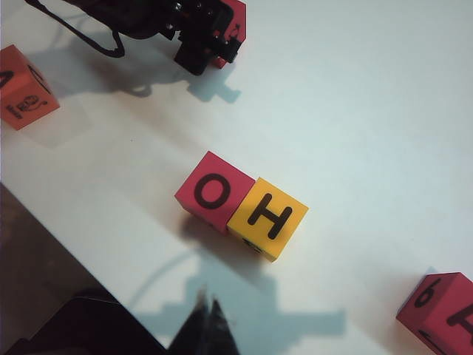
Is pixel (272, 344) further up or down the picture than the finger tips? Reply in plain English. Pixel (272, 344) is further down in the picture.
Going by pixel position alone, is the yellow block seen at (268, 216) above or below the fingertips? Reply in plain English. In the photo, the yellow block seen at (268, 216) is above the fingertips.
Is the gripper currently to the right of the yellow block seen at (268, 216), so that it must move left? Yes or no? No.
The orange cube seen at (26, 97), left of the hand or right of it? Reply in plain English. Easy: left.
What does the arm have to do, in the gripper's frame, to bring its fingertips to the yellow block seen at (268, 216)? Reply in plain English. The gripper should go 0.029 m right, 0.091 m down and 0.157 m forward.
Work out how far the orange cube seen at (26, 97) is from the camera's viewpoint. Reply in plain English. Around 0.332 m.
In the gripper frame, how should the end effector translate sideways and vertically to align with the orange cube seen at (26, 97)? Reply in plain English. To line the gripper up with the orange cube seen at (26, 97) in its own frame, it should move 0.207 m left and 0.026 m down.
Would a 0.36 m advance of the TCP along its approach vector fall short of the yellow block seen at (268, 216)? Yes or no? No.
